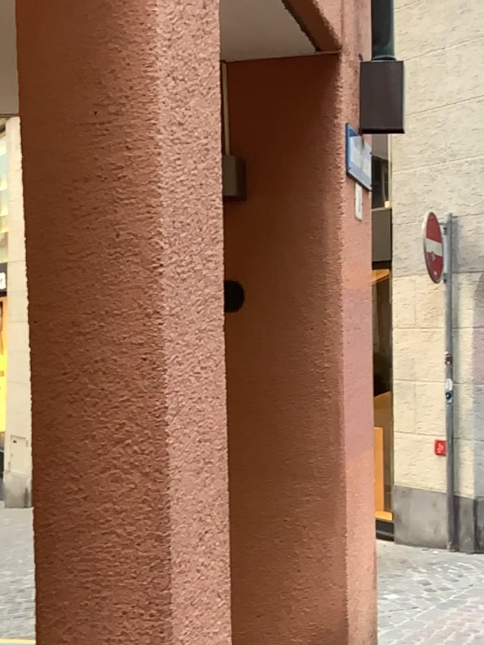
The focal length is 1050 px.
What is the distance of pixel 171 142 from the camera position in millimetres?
2210

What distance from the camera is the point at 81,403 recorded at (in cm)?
207

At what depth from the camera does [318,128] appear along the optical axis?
4.39 m

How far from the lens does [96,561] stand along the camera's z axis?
207 centimetres

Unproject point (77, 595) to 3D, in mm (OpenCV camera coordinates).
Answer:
(-329, 545, 2073)

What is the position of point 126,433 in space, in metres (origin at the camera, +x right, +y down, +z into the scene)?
(-0.23, 0.22, 2.10)

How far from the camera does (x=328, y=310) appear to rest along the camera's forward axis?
173 inches

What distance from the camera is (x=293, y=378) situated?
14.6 ft

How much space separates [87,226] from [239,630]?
2.98 meters

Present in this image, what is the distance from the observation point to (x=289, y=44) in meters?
4.16

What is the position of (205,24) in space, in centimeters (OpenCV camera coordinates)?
(-8, -64, 230)

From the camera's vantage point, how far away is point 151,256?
2149 mm

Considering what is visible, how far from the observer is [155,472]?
214 centimetres
